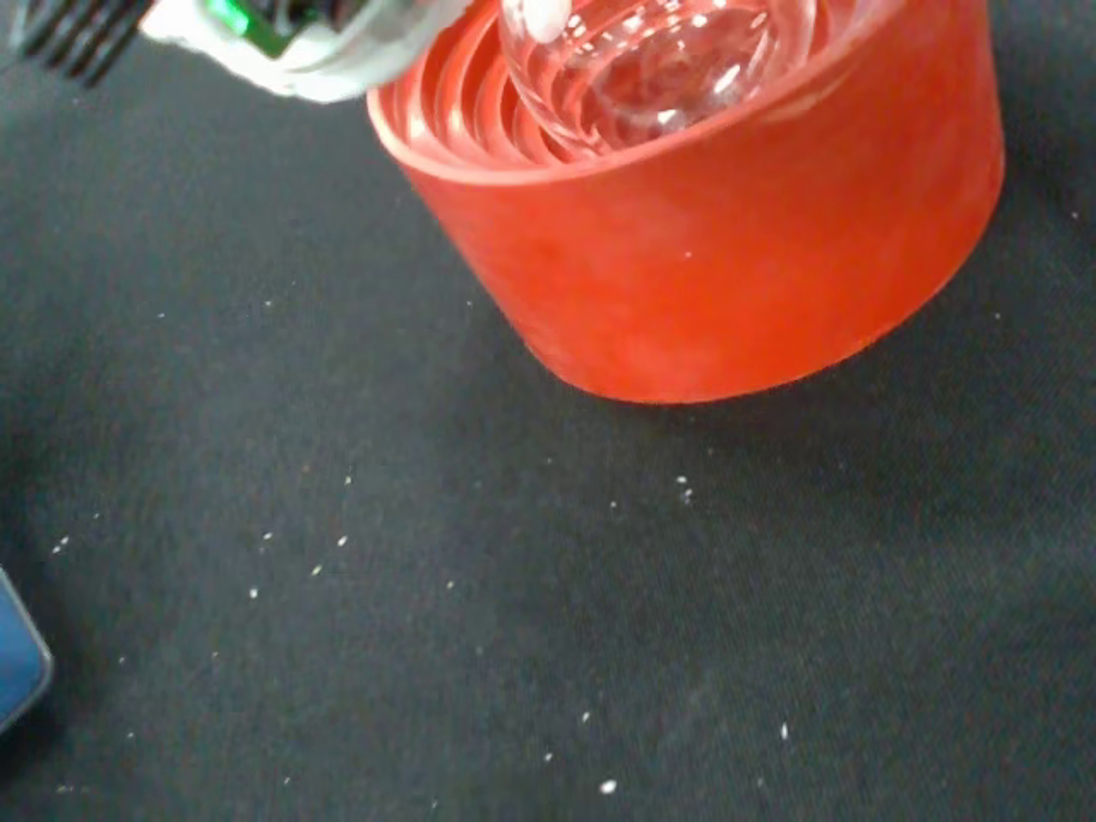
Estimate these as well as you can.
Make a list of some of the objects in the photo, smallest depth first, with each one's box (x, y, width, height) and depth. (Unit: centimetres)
- red plastic container: [368, 0, 636, 402]; 14.2 cm
- clear glass bowl: [498, 0, 319, 154]; 16.6 cm
- blue object: [0, 570, 53, 161]; 17.0 cm

